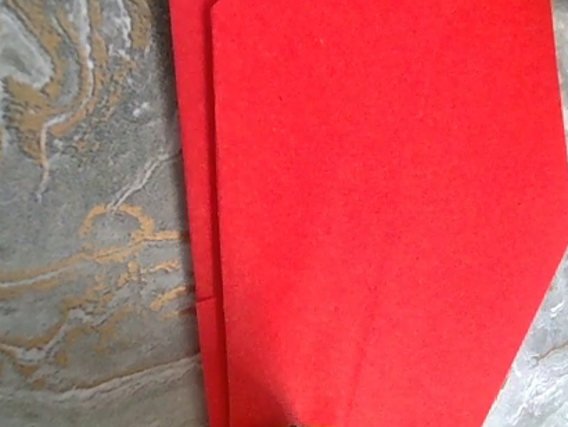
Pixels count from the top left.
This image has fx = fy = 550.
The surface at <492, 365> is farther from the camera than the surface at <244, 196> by 4 centimetres.
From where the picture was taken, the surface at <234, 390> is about 8 centimetres away.
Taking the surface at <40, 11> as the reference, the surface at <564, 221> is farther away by 7 centimetres.
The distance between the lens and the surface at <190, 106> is 8 centimetres.
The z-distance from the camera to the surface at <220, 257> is 8 centimetres.
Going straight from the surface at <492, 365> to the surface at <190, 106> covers 9 centimetres.
